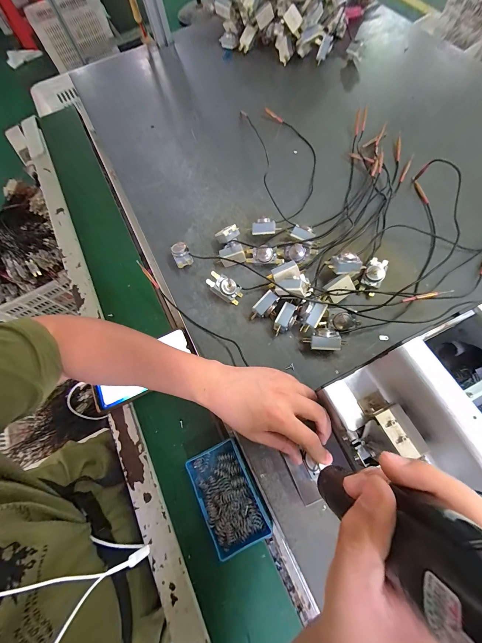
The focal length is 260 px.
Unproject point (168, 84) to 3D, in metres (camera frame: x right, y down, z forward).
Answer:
(-0.207, -0.677, 0.742)

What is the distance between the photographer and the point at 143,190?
1.661 feet

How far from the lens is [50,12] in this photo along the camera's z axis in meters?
1.22

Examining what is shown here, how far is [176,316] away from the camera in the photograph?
0.45 meters

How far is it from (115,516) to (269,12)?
1.07m

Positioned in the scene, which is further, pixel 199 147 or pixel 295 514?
pixel 199 147

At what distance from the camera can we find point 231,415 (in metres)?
0.28

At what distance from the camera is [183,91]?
76.3 centimetres

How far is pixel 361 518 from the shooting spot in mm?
123

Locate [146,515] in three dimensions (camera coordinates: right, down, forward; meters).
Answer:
(-0.125, 0.256, 0.343)

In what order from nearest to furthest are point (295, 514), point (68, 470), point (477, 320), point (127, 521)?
point (477, 320)
point (295, 514)
point (127, 521)
point (68, 470)

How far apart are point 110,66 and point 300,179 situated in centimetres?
66.2

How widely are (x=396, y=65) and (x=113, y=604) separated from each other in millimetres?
1078

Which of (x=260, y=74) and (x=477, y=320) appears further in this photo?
(x=260, y=74)

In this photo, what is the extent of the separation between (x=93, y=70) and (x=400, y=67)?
78.5 cm

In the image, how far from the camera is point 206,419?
386 millimetres

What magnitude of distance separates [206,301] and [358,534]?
340 mm

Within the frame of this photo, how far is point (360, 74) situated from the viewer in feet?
1.95

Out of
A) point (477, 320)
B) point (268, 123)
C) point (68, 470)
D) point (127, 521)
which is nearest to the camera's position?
point (477, 320)

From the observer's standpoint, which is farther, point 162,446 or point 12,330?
point 162,446

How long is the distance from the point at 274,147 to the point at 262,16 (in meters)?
0.38

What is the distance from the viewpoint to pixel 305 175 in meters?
0.49

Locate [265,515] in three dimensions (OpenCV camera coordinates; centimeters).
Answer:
(3.0, 23.3, 31.3)
